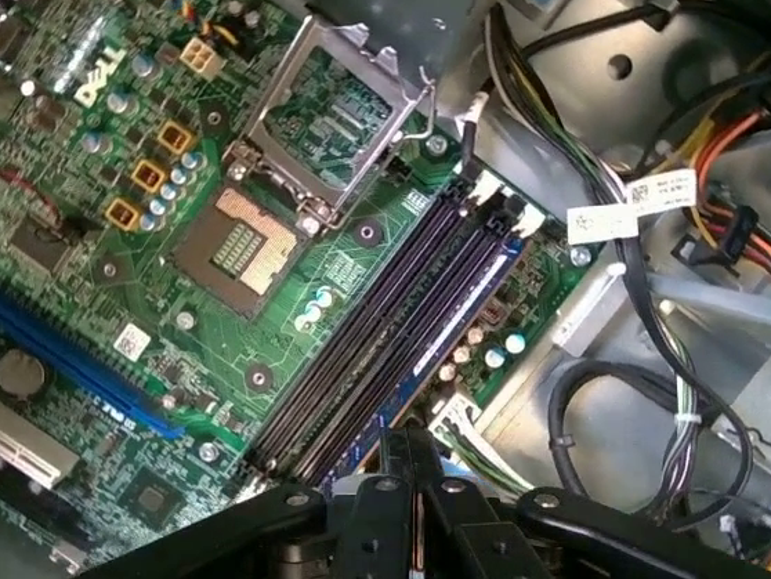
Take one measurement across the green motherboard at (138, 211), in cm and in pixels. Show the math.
Physical size ≈ 19.9 cm
Endpoints: (7, 406), (276, 7)
Apparent size = √((276 - 7)² + (406 - 7)²) = 481 px
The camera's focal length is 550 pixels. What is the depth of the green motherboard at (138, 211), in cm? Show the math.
Depth = focal length · physical size / apparent size = 550 · 19.9 / 481 = 22.8 cm
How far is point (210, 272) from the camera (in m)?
0.220
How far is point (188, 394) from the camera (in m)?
0.229
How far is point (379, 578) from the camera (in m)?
0.081
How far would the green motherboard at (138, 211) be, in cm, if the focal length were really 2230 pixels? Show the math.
Depth = focal length · physical size / apparent size = 2230 · 19.9 / 481 = 92.3 cm
